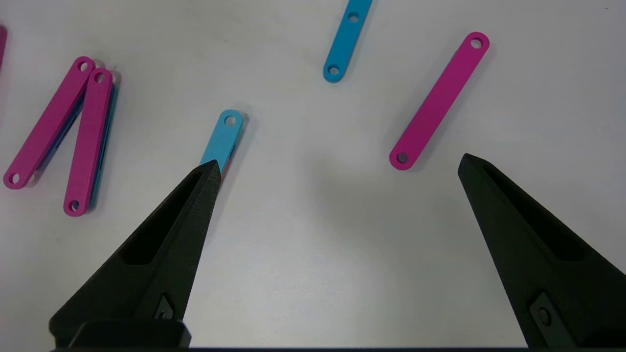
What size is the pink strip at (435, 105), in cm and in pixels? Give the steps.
Actual size ≈ 13.0 cm
Endpoints: (395, 168), (482, 33)
Size in the image = √((482 - 395)² + (168 - 33)²) = 161 px
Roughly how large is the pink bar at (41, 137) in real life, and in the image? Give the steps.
Actual size ≈ 12.9 cm
Endpoints: (10, 188), (90, 59)
Size in the image = √((90 - 10)² + (188 - 59)²) = 152 px
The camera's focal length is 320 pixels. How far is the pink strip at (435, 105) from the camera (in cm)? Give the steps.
Depth = focal length · actual size / size in the image = 320 · 13.0 / 161 = 25.8 cm
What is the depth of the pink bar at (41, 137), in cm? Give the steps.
Depth = focal length · actual size / size in the image = 320 · 12.9 / 152 = 27.2 cm
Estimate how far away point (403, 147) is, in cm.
24.6
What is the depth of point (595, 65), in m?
0.255
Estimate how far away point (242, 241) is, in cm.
25.8
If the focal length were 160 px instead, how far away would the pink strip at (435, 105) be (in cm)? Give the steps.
Depth = focal length · actual size / size in the image = 160 · 13.0 / 161 = 12.9 cm
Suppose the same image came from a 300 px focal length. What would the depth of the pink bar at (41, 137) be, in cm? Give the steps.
Depth = focal length · actual size / size in the image = 300 · 12.9 / 152 = 25.5 cm
